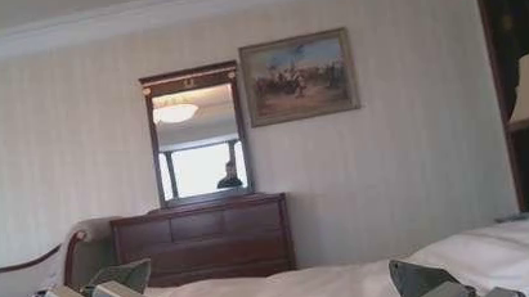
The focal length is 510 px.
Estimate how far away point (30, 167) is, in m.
3.71
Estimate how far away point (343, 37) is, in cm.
352.3
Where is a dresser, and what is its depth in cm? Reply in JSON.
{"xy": [234, 237], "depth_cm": 307.0}
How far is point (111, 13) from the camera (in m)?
3.72
